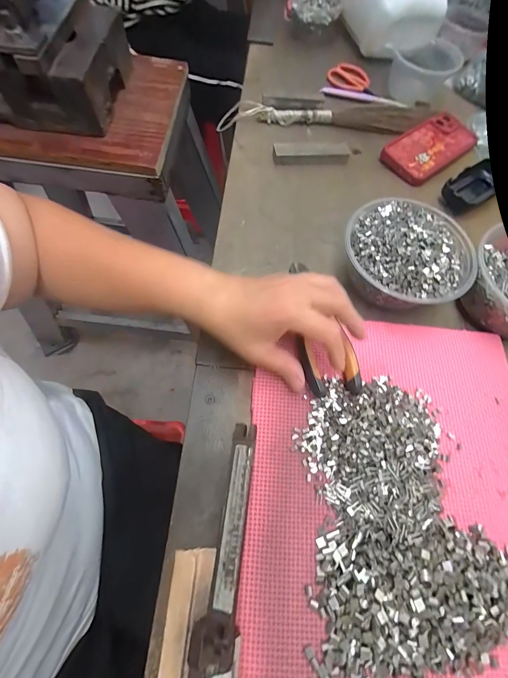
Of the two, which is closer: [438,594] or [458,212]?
[438,594]

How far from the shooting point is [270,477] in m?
0.251

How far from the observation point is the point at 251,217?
14.90 inches

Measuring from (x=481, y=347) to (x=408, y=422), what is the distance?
136 millimetres

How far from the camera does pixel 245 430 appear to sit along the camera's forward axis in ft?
0.864

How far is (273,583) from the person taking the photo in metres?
0.223

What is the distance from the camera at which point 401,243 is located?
292mm

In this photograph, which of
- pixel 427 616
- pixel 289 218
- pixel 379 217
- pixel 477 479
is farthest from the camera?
pixel 289 218

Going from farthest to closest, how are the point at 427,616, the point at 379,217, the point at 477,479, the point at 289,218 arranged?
the point at 289,218 → the point at 379,217 → the point at 477,479 → the point at 427,616

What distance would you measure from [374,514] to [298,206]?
361 millimetres

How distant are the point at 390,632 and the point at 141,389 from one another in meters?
0.902

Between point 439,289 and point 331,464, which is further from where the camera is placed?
point 439,289

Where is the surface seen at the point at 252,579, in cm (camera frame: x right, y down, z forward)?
(-0.1, 18.3, 22.3)

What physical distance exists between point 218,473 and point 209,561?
2.52 inches

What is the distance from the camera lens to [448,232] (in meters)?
0.314

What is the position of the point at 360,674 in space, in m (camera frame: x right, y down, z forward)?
(0.074, 0.231, 0.203)

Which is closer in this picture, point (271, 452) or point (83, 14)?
point (271, 452)

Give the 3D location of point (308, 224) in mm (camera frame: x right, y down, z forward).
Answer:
(72, -150, 386)

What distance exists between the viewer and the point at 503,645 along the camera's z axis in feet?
0.704

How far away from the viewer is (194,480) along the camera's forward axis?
10.30 inches

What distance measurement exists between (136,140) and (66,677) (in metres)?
0.670

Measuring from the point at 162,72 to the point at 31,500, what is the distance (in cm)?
70.8

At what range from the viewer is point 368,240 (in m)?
0.303
